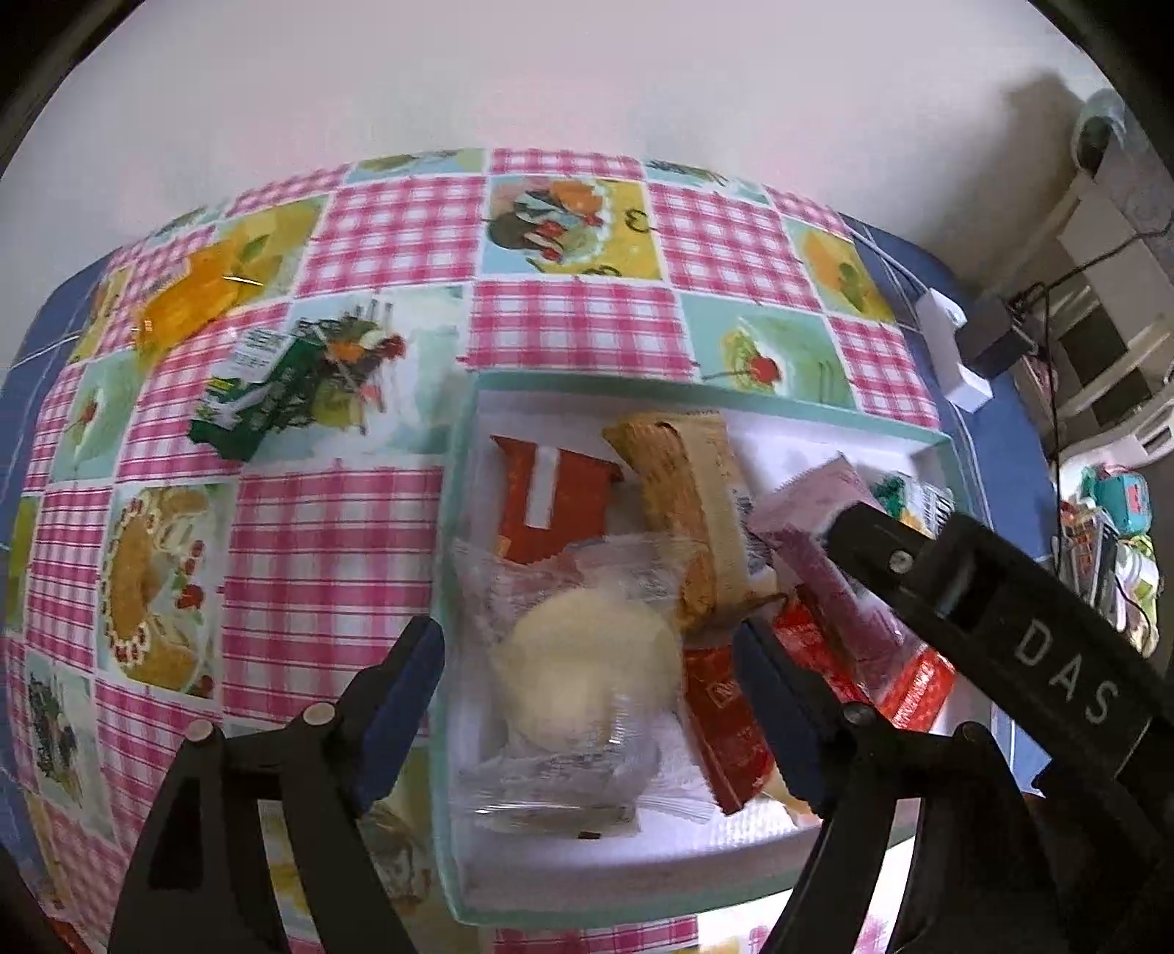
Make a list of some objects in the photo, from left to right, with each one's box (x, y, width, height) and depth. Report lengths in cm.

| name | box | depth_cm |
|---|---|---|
| green white packet | [189, 328, 135, 133] | 17.5 |
| clear plastic wrapped bun | [453, 534, 243, 297] | 12.1 |
| red snack packet | [492, 435, 131, 129] | 17.5 |
| brown snack bag | [603, 412, 174, 225] | 16.5 |
| red snack packet | [684, 646, 90, 169] | 13.4 |
| pink snack packet | [747, 456, 176, 246] | 15.7 |
| red snack packet | [877, 647, 79, 85] | 17.8 |
| white power strip | [915, 289, 77, 123] | 28.5 |

